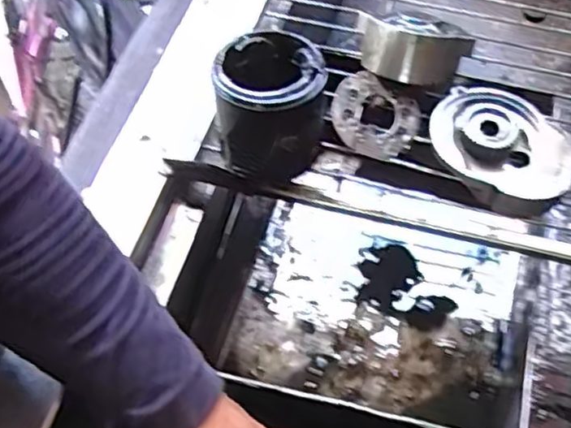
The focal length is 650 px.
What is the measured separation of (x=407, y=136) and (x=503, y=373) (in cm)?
24.7

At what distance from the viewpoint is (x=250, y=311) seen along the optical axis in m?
0.65

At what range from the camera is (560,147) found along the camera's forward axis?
46.4cm

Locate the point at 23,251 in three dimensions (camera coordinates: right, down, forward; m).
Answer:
(-0.133, 0.018, 0.352)

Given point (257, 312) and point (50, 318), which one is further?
point (257, 312)

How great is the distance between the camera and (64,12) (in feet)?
2.50

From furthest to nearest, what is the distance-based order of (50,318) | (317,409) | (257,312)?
1. (257,312)
2. (317,409)
3. (50,318)

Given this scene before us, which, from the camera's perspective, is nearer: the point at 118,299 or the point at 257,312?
the point at 118,299

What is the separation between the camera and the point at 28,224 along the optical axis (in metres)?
0.35

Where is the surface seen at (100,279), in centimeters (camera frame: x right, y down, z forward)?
(-10.0, 3.5, 37.1)

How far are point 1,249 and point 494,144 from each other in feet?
1.09

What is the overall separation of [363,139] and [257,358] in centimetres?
24.7

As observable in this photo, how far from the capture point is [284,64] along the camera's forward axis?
1.534ft

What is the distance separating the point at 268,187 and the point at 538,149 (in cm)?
20.7

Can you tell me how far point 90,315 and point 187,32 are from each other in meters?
0.32

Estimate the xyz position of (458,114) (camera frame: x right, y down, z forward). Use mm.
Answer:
(134, -77, 486)

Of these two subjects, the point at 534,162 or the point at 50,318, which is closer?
the point at 50,318

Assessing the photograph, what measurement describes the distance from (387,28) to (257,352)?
32.6 cm

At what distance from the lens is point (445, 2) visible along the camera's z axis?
59.5cm

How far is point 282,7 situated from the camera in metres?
0.60

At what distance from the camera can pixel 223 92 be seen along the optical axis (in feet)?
1.40

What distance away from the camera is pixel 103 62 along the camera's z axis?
2.487 feet

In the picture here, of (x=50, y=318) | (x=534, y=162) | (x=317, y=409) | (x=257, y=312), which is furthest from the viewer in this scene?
(x=257, y=312)
